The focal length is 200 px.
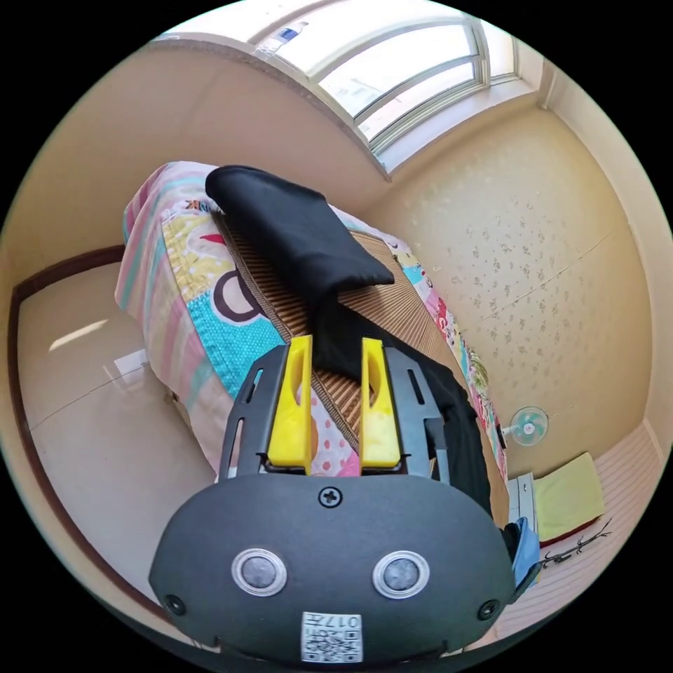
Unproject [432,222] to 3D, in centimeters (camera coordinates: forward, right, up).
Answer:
(146.0, 81.8, 107.6)

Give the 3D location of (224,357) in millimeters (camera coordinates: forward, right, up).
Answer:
(175, -115, -14)

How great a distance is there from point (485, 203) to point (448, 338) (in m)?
1.280

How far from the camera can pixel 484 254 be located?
4.298 ft

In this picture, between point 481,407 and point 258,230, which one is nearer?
point 258,230

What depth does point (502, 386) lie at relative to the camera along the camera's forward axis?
1491 millimetres

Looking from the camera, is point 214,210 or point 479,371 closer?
point 214,210

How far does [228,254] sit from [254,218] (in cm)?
5.8

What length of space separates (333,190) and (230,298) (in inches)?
57.12

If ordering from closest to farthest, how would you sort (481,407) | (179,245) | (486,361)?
1. (179,245)
2. (481,407)
3. (486,361)

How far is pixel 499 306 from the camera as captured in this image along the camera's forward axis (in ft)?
4.463

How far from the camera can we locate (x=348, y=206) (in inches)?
57.51

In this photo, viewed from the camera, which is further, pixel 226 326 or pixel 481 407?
pixel 481 407

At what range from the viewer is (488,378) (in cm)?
155.2

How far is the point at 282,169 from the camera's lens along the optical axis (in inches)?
31.93

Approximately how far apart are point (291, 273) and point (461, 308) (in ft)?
5.792

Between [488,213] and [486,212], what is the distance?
0.027m

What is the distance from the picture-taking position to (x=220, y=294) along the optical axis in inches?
7.63

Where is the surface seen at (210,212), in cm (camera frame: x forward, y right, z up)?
(21.1, -18.9, 18.9)

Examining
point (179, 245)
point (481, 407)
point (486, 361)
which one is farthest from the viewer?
point (486, 361)

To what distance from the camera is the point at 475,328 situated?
152.8 cm

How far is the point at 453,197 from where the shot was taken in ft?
4.181

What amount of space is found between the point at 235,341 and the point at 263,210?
0.539 feet
